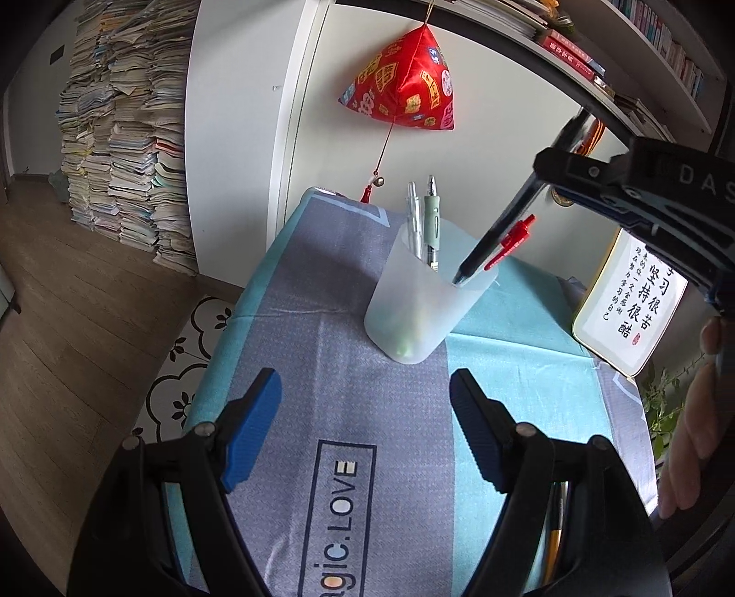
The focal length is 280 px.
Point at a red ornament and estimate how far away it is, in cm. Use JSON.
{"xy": [404, 87], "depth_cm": 28.0}
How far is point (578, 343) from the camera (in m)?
0.318
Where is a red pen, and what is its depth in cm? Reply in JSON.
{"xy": [522, 231], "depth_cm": 16.2}
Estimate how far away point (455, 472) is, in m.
0.175
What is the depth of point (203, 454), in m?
0.060
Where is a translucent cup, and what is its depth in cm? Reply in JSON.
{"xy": [414, 307], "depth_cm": 18.5}
